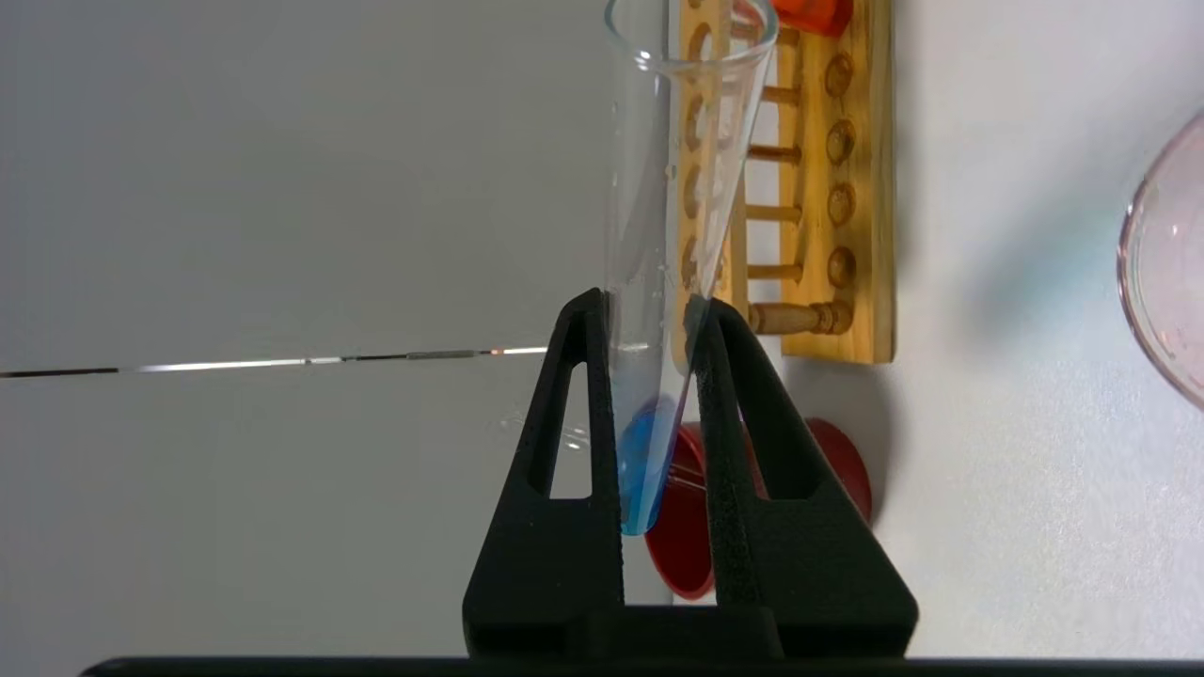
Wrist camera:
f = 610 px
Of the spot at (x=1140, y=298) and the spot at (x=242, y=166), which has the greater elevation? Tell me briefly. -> The spot at (x=242, y=166) is higher.
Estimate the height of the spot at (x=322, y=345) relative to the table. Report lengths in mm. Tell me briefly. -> Its height is 257 mm.
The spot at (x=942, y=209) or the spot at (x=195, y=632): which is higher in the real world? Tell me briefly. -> The spot at (x=195, y=632) is higher.
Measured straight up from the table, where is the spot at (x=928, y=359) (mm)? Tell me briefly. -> Its height is 0 mm.
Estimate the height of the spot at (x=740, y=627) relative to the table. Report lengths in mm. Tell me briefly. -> Its height is 187 mm.
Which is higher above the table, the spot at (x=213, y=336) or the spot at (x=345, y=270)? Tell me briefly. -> It's the spot at (x=213, y=336).
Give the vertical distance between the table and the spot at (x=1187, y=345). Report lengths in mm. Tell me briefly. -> Its height is 30 mm.
